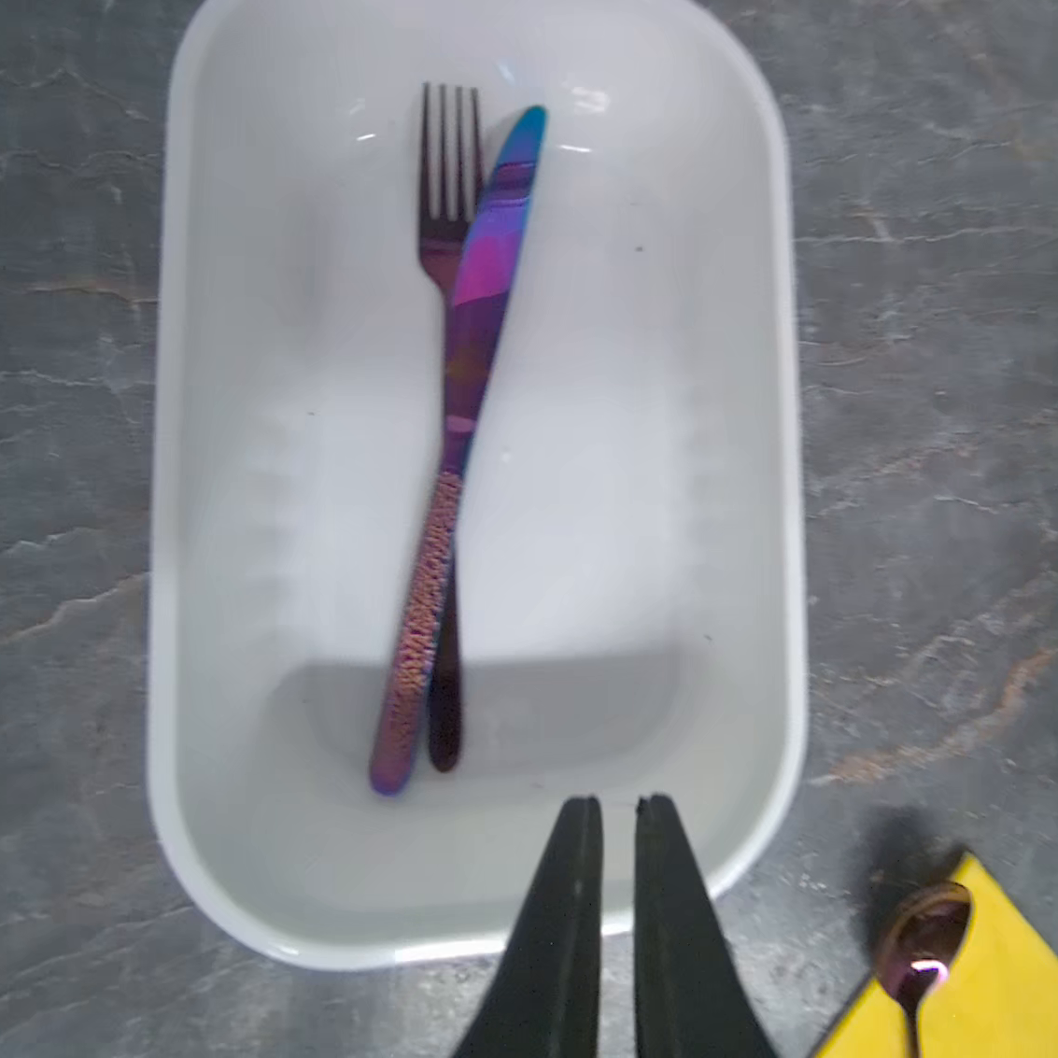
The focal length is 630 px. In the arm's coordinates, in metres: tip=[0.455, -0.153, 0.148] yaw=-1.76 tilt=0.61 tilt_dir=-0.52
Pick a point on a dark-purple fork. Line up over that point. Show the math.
Dark-purple fork: at (451, 146)
Where the gripper would land: (526, 672)
Error right in the image ≈ -0.030 m
Error up in the image ≈ 0.173 m
Image right, in the arm's axes = (cos(yaw), sin(yaw)) = (cos(-1.76), sin(-1.76)) = (-0.188, -0.982)
Image up, in the arm's axes = (-sin(yaw), cos(yaw)) = (0.982, -0.188)
Move = error right × image right + error up × image up = -0.030 × (-0.188, -0.982) + 0.173 × (0.982, -0.188) = (0.176, -0.003) m
New position = tip + move = (0.455, -0.153) + (0.176, -0.003) = (0.631, -0.156) m
Distance to move = √(0.176² + (-0.003)²) = 0.176 m
Lined up before moving (within 0.02 m)? 0.176 ≥ 0.02, so no
